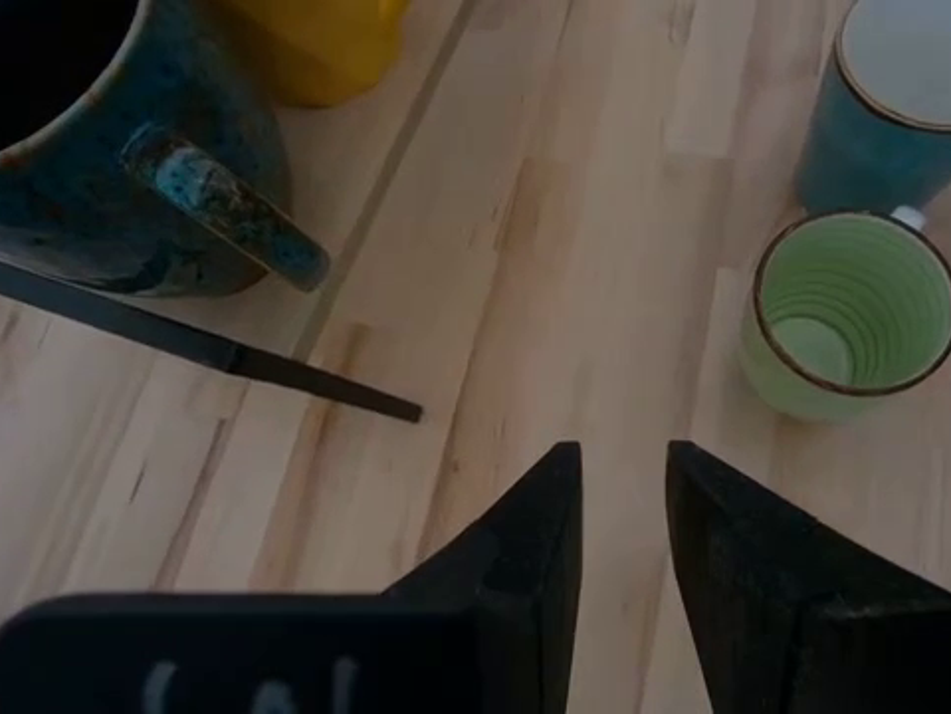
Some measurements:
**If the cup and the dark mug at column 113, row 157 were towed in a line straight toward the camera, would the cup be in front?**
no

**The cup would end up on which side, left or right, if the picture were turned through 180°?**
left

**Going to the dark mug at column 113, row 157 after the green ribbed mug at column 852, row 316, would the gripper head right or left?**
left

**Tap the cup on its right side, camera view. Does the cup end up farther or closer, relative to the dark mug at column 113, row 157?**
closer

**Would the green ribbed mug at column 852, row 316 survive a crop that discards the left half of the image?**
yes

